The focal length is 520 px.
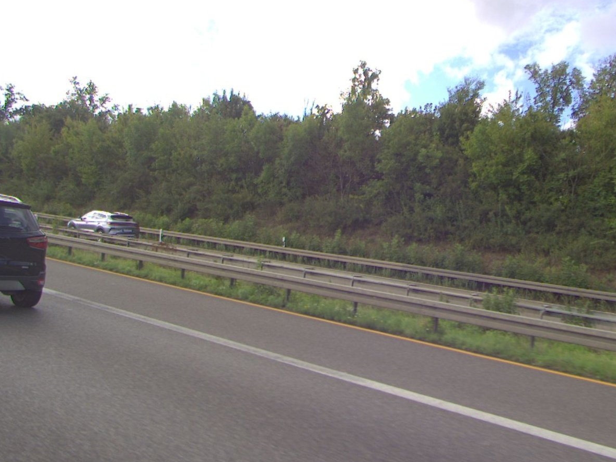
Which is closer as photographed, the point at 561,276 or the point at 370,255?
the point at 561,276

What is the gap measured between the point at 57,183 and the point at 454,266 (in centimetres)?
4071

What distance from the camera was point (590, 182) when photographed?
78.5 feet

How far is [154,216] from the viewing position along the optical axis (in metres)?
41.9

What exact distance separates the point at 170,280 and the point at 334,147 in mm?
22879

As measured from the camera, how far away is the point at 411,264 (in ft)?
83.9

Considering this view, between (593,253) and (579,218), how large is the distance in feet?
7.45

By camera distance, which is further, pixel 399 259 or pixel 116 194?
pixel 116 194

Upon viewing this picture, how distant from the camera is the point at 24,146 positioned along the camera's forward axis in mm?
56402

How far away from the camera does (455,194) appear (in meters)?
27.9

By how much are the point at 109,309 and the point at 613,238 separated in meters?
21.7

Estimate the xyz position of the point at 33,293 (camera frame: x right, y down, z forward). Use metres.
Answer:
(-3.48, 0.78, 7.13)

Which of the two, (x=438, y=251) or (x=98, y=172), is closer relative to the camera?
(x=438, y=251)

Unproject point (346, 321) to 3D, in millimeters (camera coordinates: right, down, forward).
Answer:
(834, 1872, 11028)

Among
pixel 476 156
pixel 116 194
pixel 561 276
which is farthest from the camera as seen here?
pixel 116 194

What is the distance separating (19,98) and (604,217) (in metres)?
83.3

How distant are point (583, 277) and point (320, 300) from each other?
13.4 metres

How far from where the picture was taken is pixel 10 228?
7436 mm

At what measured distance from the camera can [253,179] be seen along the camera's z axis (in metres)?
37.9

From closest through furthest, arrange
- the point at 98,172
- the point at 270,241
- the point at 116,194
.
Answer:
the point at 270,241, the point at 116,194, the point at 98,172

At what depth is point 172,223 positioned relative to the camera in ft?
130

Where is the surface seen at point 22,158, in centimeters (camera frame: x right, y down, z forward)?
(-2833, -696, 5667)

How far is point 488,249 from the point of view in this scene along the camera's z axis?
992 inches
